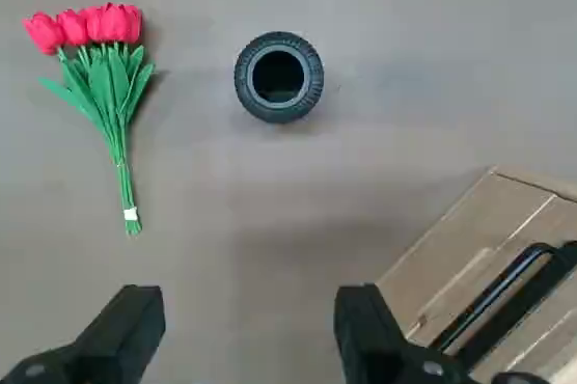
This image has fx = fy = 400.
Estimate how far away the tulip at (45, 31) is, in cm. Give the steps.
Physical size: about 3.9 cm
Edges: (33, 40), (57, 23)
Size in pixels = sqrt((57 - 33)^2 + (40 - 23)^2) = 29 px
Distance from the camera = focal length * physical size / size in pixels = 400 * 3.9 / 29 = 53.8 cm
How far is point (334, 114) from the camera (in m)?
0.603
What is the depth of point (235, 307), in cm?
64.8
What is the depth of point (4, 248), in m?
0.648
